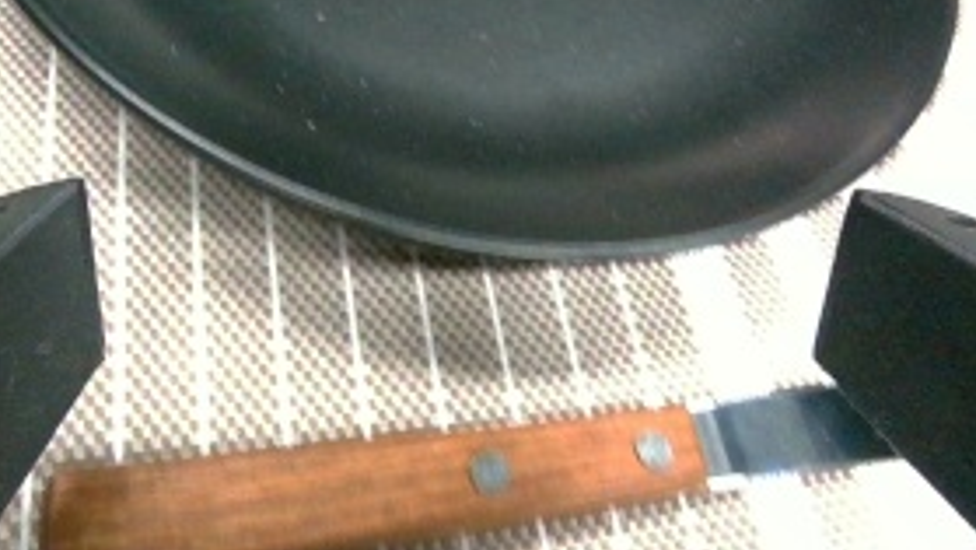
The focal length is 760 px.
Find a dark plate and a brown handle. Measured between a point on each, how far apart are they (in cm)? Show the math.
Dark plate: pixel (533, 5), depth ≈ 16.3 cm
Brown handle: pixel (148, 523), depth ≈ 10.1 cm
Gap in the image plane ≈ 10.5 cm
Depth gap = 16.3 - 10.1 = 6.2 cm
Distance = √(gap in the image plane² + depth gap²) = √(10.5² + 6.2²) = 12.2 cm
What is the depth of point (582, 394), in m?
0.13
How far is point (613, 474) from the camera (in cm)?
11.6
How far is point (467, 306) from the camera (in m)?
0.14
